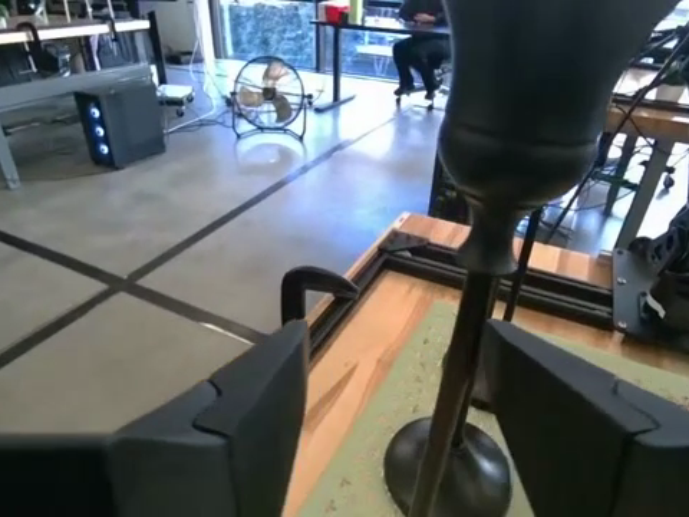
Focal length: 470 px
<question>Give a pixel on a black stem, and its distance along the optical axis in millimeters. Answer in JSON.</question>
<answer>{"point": [477, 323], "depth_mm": 107}</answer>
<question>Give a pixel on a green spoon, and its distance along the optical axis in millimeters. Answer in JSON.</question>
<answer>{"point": null, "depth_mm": null}</answer>
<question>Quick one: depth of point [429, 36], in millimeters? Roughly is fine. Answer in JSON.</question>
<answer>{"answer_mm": 4116}</answer>
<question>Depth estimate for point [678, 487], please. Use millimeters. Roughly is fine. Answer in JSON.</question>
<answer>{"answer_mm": 49}</answer>
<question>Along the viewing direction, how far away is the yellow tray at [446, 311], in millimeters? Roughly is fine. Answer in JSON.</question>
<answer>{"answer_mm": null}</answer>
